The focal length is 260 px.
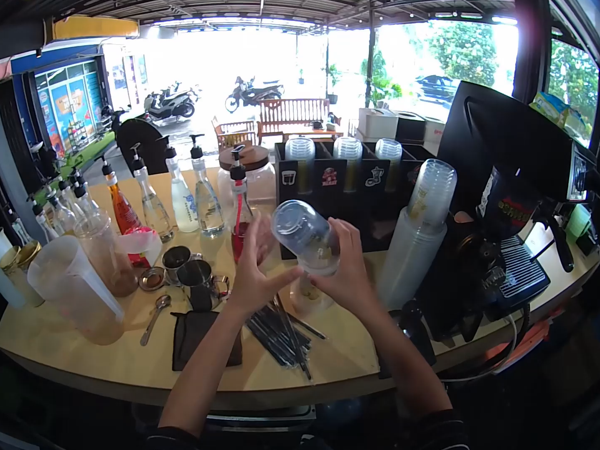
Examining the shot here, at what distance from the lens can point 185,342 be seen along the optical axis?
0.42 meters

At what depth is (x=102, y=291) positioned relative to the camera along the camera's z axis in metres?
0.32

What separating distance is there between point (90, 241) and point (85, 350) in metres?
0.24

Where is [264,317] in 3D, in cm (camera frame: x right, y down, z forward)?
(-6.8, 18.2, 47.7)

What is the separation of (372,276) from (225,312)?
1.388 ft

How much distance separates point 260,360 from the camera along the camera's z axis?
0.42m

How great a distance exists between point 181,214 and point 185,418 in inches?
20.61

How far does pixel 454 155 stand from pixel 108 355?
921 mm

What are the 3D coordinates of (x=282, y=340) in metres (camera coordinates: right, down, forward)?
(-0.029, 0.214, 0.441)

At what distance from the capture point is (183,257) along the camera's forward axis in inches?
21.37

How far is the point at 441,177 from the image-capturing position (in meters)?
0.36

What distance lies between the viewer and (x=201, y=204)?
614 mm

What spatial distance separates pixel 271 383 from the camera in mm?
394

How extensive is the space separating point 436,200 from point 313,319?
0.32m

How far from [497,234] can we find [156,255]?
0.75 m

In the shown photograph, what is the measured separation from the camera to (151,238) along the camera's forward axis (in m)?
0.57

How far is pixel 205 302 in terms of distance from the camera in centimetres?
49.4

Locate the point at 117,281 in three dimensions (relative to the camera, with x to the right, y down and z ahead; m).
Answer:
(-0.447, 0.137, 0.506)
